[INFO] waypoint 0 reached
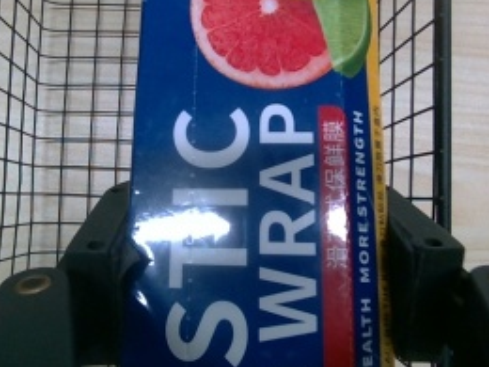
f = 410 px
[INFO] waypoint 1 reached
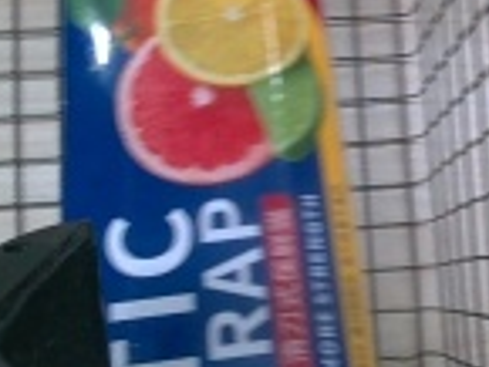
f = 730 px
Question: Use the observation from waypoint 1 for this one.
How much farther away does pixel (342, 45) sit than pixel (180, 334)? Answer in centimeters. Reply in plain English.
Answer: Estimated 10.8 centimeters.

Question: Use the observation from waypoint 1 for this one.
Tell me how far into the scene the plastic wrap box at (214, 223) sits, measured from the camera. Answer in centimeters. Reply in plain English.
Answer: Around 12.7 centimeters.

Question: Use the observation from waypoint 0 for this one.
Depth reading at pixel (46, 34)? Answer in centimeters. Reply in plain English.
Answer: Somewhere near 18.8 centimeters.

